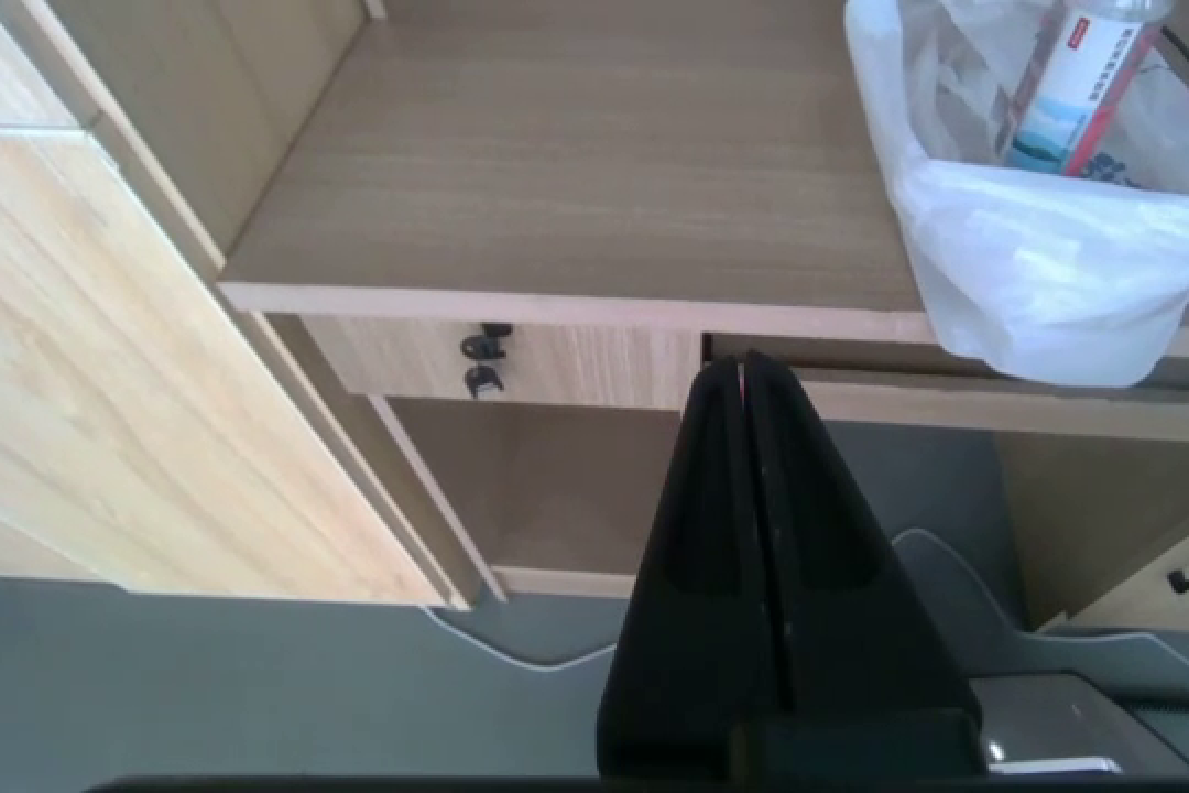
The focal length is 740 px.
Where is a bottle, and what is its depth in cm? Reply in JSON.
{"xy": [1053, 87], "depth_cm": 41.7}
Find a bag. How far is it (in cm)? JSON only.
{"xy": [1062, 263], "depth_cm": 38.2}
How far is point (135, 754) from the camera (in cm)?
98.5
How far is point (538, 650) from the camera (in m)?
1.050
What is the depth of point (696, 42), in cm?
63.8
